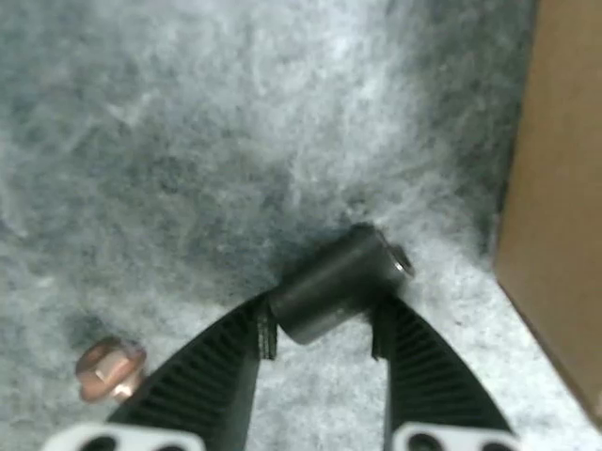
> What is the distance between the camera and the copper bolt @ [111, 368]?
Depth: 13.1 cm.
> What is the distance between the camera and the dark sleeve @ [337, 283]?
Depth: 11.7 cm.
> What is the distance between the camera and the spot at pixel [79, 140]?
Depth: 11.3 cm.
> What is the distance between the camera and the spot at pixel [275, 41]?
Depth: 10.4 cm.
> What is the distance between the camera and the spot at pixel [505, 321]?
Depth: 13.7 cm.
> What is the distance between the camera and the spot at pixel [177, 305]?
Depth: 13.5 cm.
